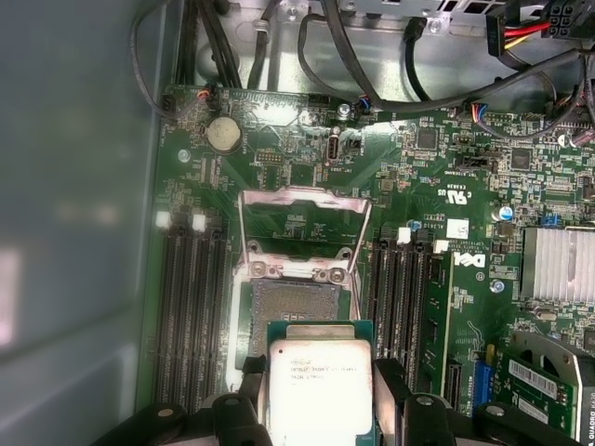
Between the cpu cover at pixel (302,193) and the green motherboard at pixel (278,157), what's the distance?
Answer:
2.5 inches
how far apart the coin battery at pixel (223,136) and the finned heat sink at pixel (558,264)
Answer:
8.2 inches
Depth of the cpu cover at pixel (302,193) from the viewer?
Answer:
6.6 inches
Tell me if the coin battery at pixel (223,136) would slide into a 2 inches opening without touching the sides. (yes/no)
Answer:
yes
